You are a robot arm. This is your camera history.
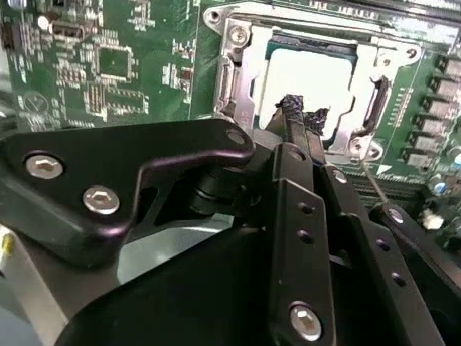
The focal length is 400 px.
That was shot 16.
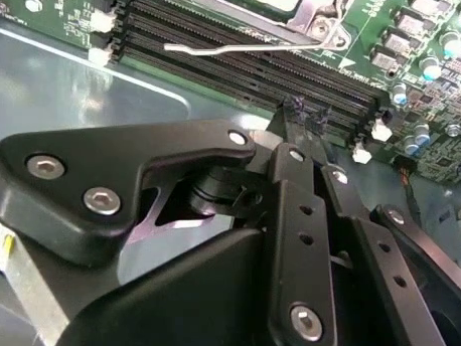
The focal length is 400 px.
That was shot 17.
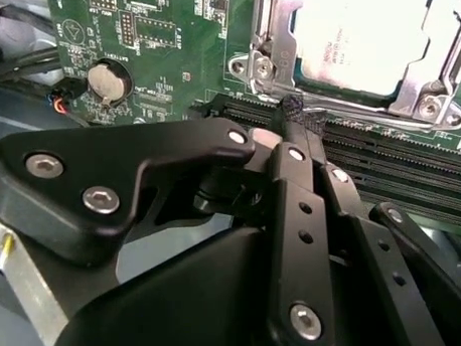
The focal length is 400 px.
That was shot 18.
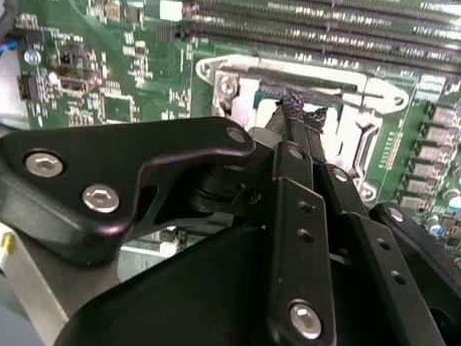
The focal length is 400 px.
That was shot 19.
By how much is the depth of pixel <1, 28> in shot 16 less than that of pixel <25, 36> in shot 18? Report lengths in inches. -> 1.8 inches
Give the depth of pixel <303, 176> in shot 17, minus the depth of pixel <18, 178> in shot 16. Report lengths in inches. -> 1.6 inches
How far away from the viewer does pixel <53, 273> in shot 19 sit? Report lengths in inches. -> about 2.8 inches
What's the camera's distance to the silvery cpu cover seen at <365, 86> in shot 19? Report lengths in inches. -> about 7.2 inches
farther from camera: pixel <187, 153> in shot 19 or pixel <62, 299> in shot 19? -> pixel <187, 153> in shot 19
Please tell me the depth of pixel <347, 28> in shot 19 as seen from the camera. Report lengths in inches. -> about 6.7 inches
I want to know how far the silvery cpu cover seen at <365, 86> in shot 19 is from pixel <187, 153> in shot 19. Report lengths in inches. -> about 4.7 inches
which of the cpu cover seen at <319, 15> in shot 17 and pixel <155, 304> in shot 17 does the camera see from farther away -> the cpu cover seen at <319, 15> in shot 17
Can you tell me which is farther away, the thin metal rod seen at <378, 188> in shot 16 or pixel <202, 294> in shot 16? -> the thin metal rod seen at <378, 188> in shot 16
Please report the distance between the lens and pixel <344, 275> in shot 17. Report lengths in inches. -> about 3.5 inches
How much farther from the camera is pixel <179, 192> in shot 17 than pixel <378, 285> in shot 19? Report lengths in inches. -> 1.3 inches
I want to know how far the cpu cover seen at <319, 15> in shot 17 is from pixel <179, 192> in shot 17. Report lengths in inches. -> about 4.4 inches
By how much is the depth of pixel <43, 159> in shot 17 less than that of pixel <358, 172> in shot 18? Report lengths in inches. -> 4.3 inches
